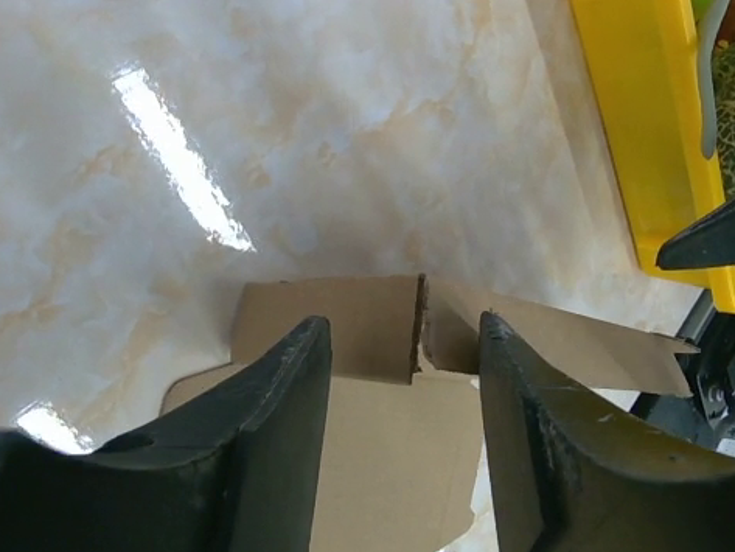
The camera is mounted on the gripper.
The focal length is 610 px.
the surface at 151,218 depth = 0.183 m
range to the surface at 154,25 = 0.176 m
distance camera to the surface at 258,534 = 0.077 m
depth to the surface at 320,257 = 0.224 m
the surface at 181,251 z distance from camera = 0.190 m
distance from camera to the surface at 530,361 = 0.110 m
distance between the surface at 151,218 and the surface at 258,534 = 0.128 m
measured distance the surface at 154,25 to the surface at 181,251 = 0.067 m
